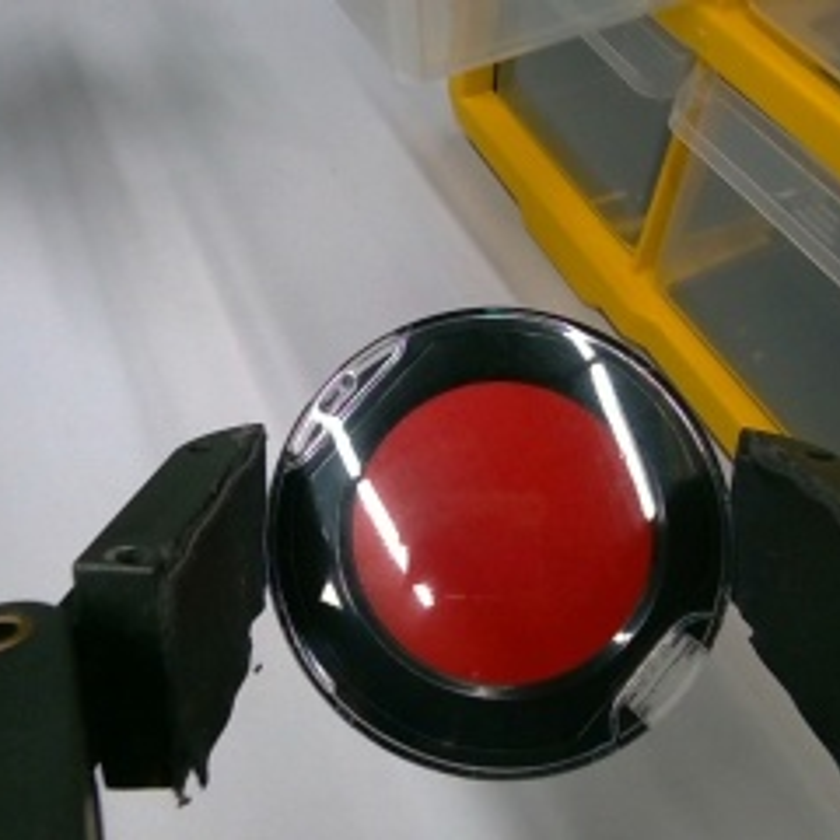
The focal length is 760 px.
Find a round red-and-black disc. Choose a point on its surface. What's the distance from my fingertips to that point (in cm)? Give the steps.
Where the fingertips would meet: at (482, 464), depth ~ 11.2 cm
Round red-and-black disc: at (498, 537), depth ~ 8.5 cm
Forward = object depth - fingertip depth = 8.5 - 11.2 = -2.7 cm
Right of the fingertips ~ 0.0 cm
Down from the fingertips ~ 0.7 cm
Total distance = sqrt(forward**2 + right**2 + down**2) = sqrt((-2.7)**2 + 0.0**2 + 0.7**2) = 2.8 cm
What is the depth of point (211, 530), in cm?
7.2
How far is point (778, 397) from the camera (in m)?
0.236
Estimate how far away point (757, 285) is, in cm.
22.8
